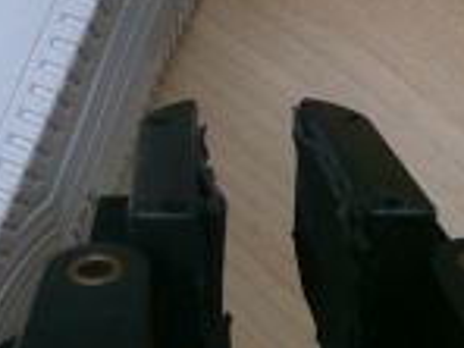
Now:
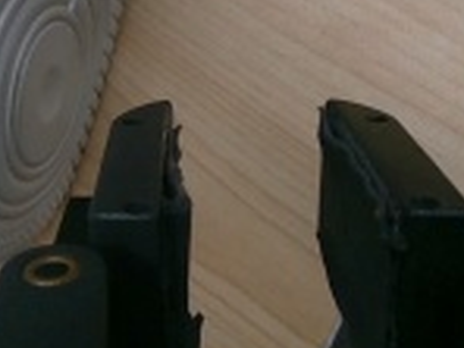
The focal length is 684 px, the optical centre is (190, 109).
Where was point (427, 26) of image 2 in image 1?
hidden
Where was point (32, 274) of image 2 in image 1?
on the gripper
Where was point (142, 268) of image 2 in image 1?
on the gripper
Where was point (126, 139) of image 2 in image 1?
on the gripper
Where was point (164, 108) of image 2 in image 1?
on the gripper
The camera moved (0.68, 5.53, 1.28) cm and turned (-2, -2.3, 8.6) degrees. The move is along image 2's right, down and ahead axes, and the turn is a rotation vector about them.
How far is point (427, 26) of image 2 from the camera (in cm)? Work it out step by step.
Same point in image 1: hidden, so can't triangulate
Depth ≈ 19.1 cm
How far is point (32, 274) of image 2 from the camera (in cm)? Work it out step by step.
Same point in image 1: it moves with the camera, so can't triangulate
Depth ≈ 7.0 cm
